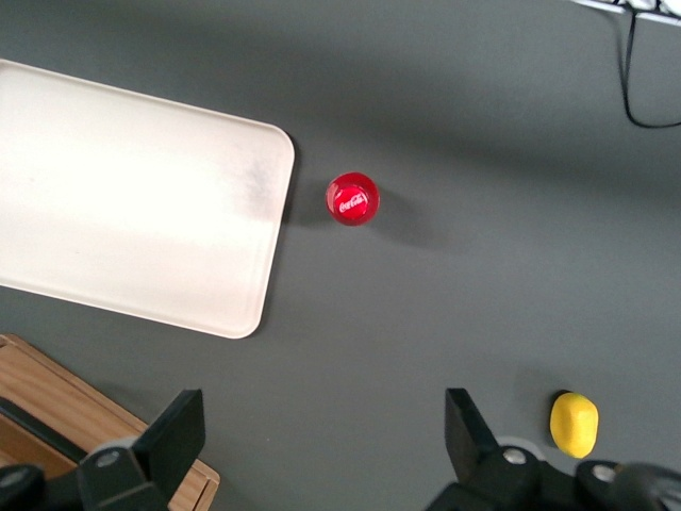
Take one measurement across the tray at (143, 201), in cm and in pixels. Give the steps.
True size ≈ 27.0 cm
Edges: (102, 308), (151, 97)
Size in the image = √((151 - 102)² + (308 - 97)²) = 217 px
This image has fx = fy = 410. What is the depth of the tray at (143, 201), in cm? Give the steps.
Depth = focal length · true size / size in the image = 410 · 27.0 / 217 = 51.0 cm
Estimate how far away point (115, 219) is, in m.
0.501
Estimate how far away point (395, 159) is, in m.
0.490
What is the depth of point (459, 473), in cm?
11.6
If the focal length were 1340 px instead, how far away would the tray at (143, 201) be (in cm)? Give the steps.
Depth = focal length · true size / size in the image = 1340 · 27.0 / 217 = 166.7 cm
